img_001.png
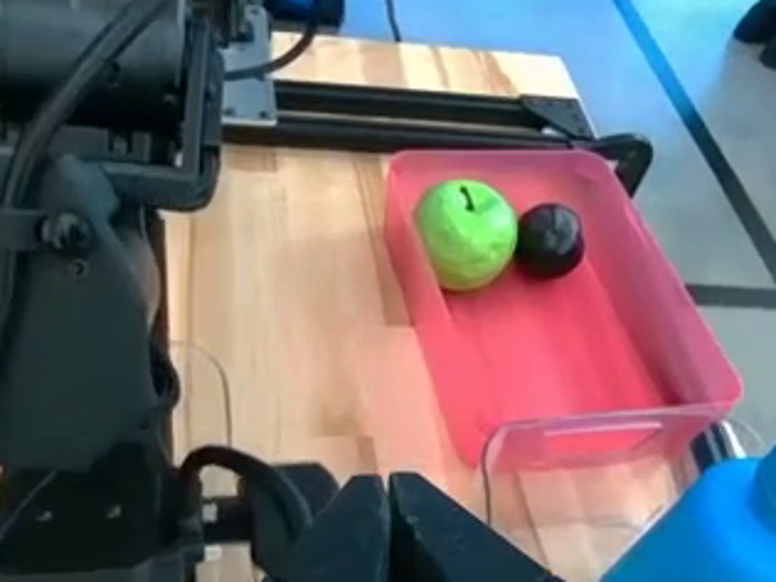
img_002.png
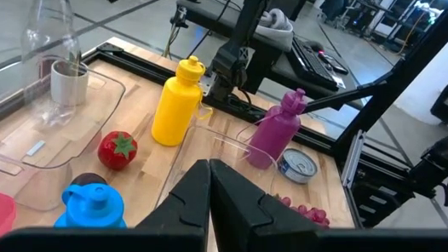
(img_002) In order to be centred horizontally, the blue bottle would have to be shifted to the right.
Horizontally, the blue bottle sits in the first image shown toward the right.
